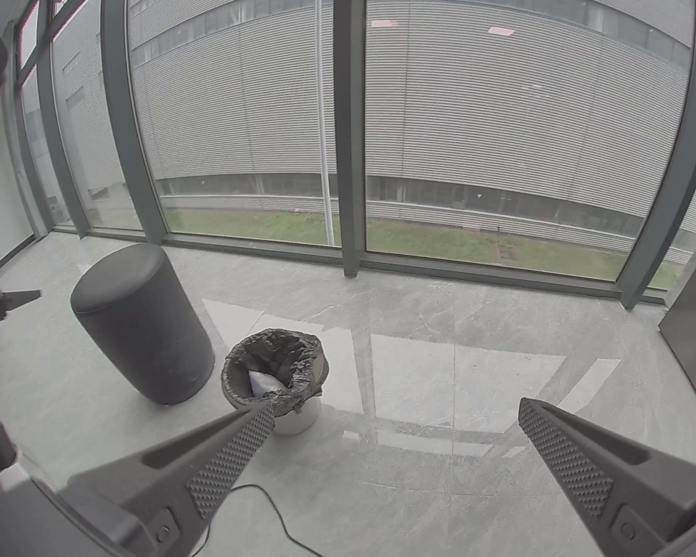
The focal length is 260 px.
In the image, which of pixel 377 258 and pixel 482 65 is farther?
pixel 377 258

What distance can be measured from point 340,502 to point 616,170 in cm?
153.5

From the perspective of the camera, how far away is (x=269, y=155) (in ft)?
3.959

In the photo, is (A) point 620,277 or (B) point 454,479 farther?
(A) point 620,277

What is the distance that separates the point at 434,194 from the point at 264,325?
902 millimetres

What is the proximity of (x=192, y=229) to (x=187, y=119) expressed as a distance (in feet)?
2.305

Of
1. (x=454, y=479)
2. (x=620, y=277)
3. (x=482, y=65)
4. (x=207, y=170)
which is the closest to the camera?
(x=454, y=479)

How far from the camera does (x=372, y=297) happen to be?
3.808 feet

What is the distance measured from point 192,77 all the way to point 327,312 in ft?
4.506

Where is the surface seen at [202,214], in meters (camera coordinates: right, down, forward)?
(-0.928, -0.390, 1.560)

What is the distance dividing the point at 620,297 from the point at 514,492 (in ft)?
3.849

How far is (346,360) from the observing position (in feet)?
2.999

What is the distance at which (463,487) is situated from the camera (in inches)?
20.84

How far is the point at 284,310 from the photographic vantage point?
3.731ft

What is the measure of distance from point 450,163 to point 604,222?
2.583 ft

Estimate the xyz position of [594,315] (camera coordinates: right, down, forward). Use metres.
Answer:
(1.138, 0.185, 0.898)

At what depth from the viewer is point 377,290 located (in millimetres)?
1193

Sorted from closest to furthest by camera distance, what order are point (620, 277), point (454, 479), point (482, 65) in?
point (454, 479) < point (482, 65) < point (620, 277)

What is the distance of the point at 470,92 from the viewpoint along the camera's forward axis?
0.774m

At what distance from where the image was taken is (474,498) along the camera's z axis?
49.9 cm

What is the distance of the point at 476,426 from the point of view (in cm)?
65.7

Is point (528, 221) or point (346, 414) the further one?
point (528, 221)

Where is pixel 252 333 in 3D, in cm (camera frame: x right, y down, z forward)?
(-38.9, 21.8, 104.6)
